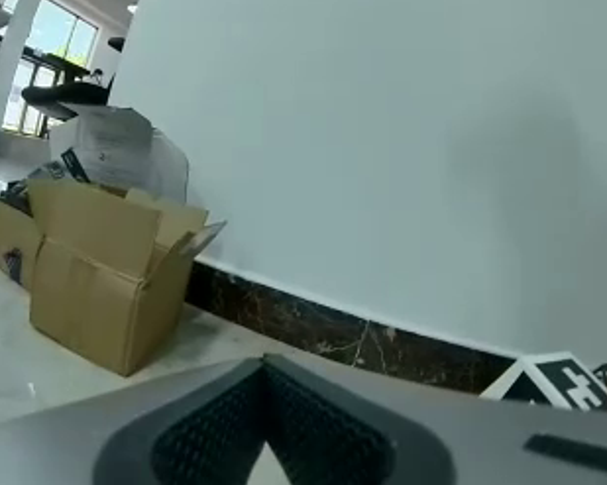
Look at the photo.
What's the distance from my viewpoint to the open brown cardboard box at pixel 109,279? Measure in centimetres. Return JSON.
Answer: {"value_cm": 31.3}
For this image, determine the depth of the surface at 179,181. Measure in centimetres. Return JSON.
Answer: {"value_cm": 57.1}
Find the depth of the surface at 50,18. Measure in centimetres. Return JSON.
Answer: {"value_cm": 272.3}
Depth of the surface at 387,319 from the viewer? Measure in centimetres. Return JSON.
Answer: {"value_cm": 52.8}
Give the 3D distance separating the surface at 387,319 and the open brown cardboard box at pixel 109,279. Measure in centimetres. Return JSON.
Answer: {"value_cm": 44.9}
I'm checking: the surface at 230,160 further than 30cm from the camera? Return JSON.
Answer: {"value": true}
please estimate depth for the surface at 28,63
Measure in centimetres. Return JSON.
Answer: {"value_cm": 280.2}
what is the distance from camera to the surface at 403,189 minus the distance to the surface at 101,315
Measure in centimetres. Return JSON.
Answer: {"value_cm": 18.1}
